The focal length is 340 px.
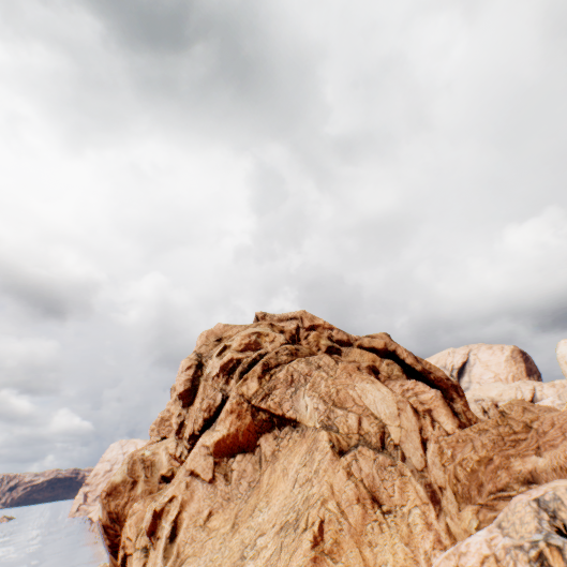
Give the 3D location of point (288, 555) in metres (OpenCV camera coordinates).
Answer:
(0.30, 14.11, 18.24)

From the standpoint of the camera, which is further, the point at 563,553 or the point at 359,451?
the point at 359,451

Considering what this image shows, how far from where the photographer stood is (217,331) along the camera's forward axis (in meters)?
35.7

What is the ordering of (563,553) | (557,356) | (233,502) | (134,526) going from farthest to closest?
(557,356)
(134,526)
(233,502)
(563,553)

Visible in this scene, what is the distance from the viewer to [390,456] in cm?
2380

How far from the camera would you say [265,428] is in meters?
25.9

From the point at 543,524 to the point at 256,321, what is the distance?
97.0 ft

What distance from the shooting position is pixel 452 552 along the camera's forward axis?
51.5 ft

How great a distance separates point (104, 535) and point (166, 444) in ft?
41.7

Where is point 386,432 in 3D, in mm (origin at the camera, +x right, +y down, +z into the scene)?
(7532, 11026, 25302)

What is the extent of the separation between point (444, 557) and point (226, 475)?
45.8ft

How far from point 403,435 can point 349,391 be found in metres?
4.83

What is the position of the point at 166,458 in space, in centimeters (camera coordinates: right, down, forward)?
(-1155, 1756, 3512)

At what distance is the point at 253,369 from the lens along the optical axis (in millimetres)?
28533

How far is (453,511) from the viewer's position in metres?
21.8

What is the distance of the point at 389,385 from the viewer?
104ft

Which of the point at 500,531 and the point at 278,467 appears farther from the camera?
the point at 278,467

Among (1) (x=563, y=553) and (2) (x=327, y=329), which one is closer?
(1) (x=563, y=553)

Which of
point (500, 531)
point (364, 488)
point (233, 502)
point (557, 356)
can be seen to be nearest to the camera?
point (500, 531)

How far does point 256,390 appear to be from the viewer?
26980 mm

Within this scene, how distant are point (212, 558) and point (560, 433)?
21055 millimetres

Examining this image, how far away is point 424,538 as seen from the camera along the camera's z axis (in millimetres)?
19437

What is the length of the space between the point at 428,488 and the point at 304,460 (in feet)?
26.7
